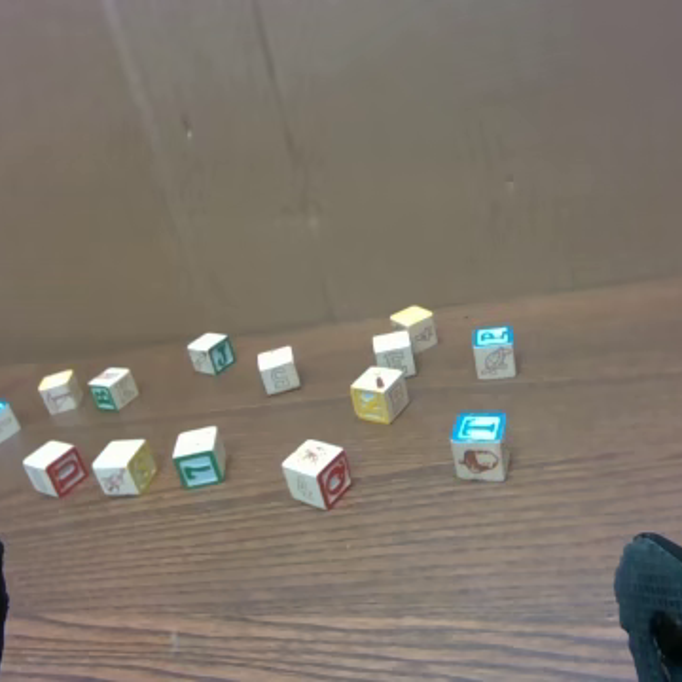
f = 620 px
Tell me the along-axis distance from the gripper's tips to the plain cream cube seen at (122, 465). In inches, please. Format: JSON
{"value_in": 11.5}

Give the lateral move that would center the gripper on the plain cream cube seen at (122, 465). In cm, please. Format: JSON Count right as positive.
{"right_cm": -15.0}

